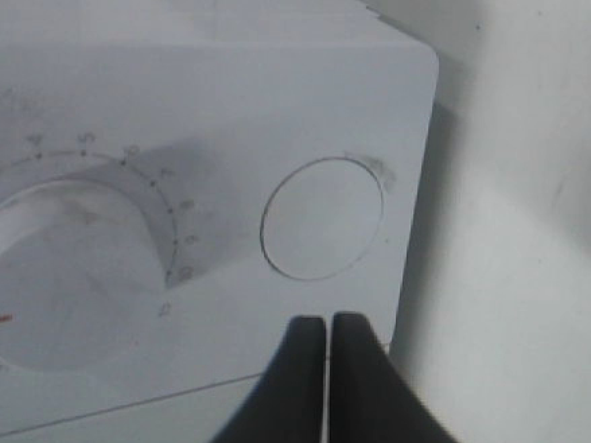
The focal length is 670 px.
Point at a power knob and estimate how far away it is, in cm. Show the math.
Pixel: (67, 274)
Edge pixels: (33, 187), (92, 363)
Span in pixels = sqrt((92 - 33)**2 + (363 - 187)**2) = 186 px
Actual span ~ 3.9 cm
Distance = focal length * actual span / span in pixels = 670 * 3.9 / 186 = 14.0 cm
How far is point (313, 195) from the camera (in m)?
0.17
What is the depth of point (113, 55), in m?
0.14
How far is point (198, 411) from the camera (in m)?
0.18
